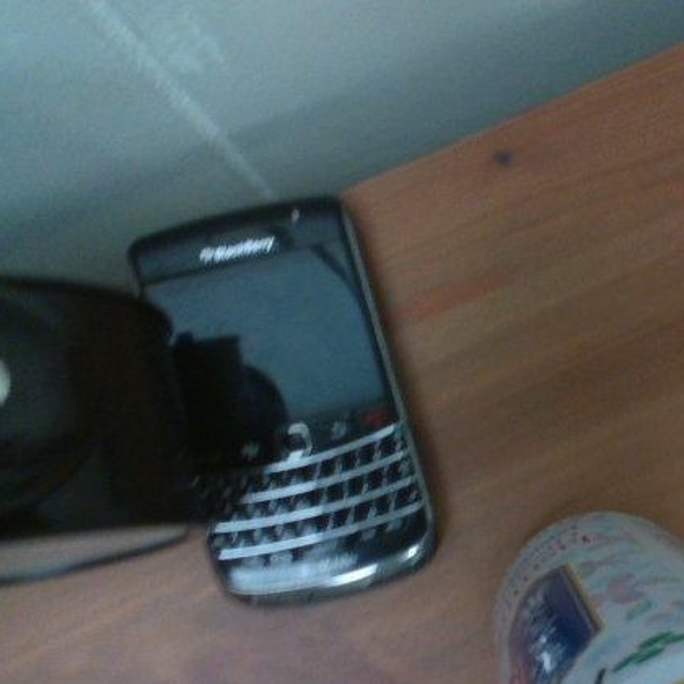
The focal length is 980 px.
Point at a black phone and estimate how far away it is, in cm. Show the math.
Location: (311, 489)
Opposite edges: (236, 214), (337, 592)
Apparent span = sqrt((337 - 236)^2 + (592 - 214)^2) = 391 px
Real span ≈ 10.7 cm
Distance from the camera = focal length * real span / apparent span = 980 * 10.7 / 391 = 26.8 cm
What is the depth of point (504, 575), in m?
0.276
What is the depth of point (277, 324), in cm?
27.0
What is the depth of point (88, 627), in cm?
27.5
